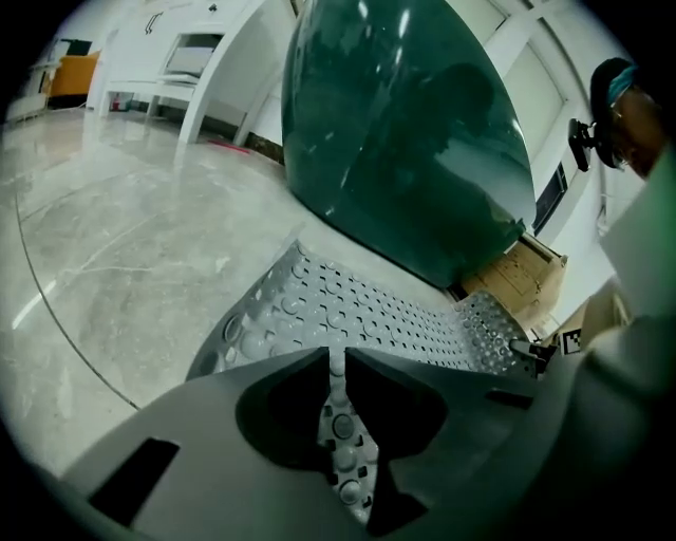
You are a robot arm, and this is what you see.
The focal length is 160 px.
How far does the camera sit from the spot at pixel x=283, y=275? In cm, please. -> 19.5
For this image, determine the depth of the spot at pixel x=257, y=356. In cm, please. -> 11.8
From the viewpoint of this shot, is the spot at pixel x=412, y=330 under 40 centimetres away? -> yes
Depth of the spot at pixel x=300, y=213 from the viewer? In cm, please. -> 38.3
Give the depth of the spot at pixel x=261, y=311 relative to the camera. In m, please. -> 0.146
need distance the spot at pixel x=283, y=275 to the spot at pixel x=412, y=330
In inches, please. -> 9.4
